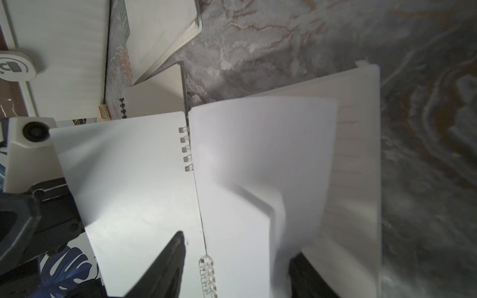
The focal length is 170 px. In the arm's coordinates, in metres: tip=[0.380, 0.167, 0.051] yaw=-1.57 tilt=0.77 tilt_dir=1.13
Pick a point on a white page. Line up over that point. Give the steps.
White page: at (131, 185)
Spot straight below the gripper: (270, 210)
Offset right in the picture ≈ -0.127 m
Offset up in the picture ≈ 0.000 m
Picture right, in the arm's axes = (cos(yaw), sin(yaw)) = (cos(-1.57), sin(-1.57)) = (0.001, -1.000)
Picture up, in the arm's axes = (-sin(yaw), cos(yaw)) = (1.000, 0.001)
Move = offset right × picture right + offset up × picture up = -0.127 × (0.001, -1.000) + 0.000 × (1.000, 0.001) = (0.000, 0.127) m
Goal = tip + move = (0.380, 0.167) + (0.000, 0.127) = (0.380, 0.294) m
Distance to move = √(0.000² + 0.127²) = 0.127 m
Lined up before the move (within 0.02 m)? 0.127 ≥ 0.02, so no
